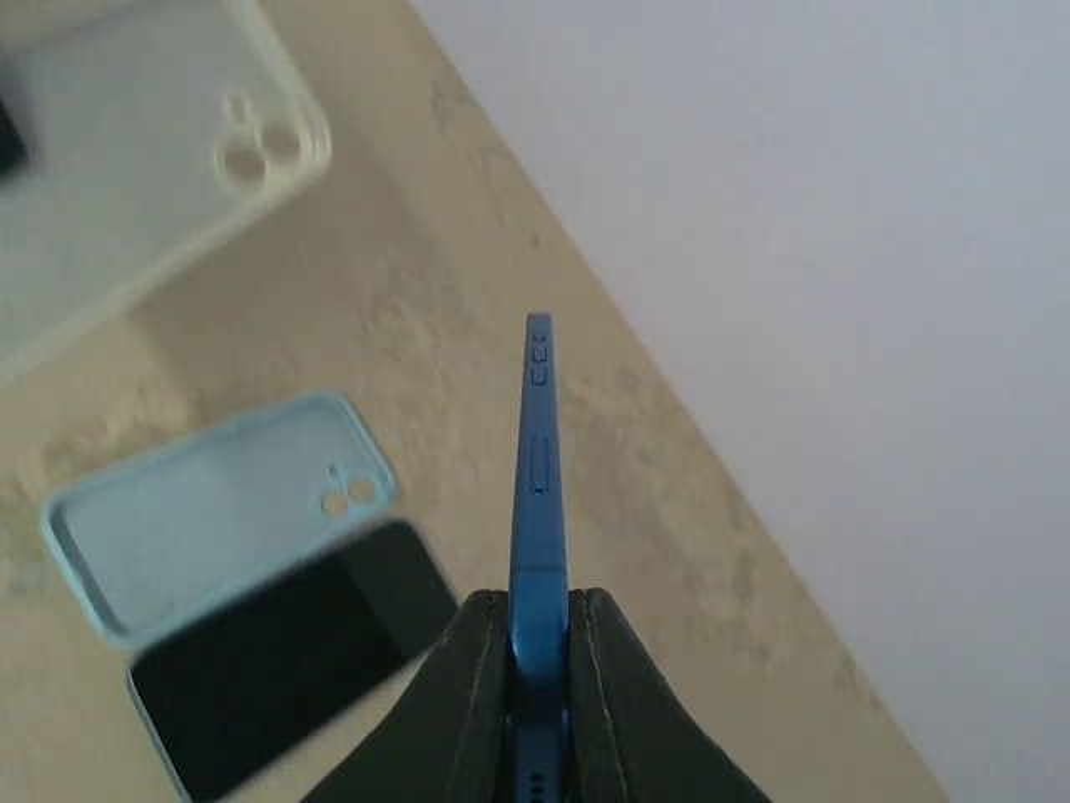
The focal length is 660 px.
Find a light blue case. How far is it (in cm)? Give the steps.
Position in the image: (179, 527)
Endpoints: (70, 585), (365, 428)
Span in pixels = sqrt((365 - 70)**2 + (585 - 428)**2) = 334 px
Physical span ~ 15.3 cm
Distance from the camera = focal length * physical span / span in pixels = 660 * 15.3 / 334 = 30.2 cm
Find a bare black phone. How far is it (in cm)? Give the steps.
Position in the image: (231, 690)
Endpoints: (258, 590), (330, 718)
Span in pixels = sqrt((330 - 258)**2 + (718 - 590)**2) = 147 px
Physical span ~ 6.8 cm
Distance from the camera = focal length * physical span / span in pixels = 660 * 6.8 / 147 = 30.5 cm
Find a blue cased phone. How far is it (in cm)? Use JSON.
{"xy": [537, 559], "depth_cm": 9.1}
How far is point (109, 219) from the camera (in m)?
0.211
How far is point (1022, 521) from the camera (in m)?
0.417
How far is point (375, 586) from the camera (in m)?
0.336
